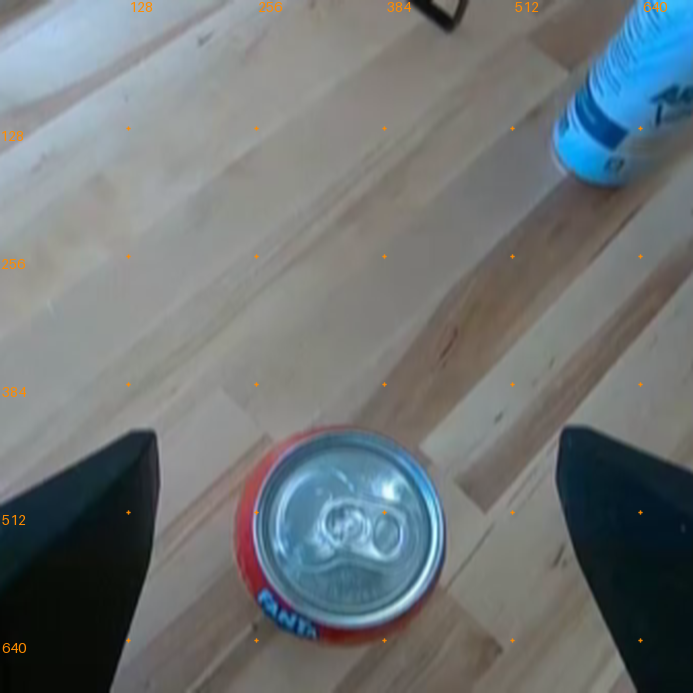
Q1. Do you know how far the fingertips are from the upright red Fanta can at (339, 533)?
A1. about 8.4 cm

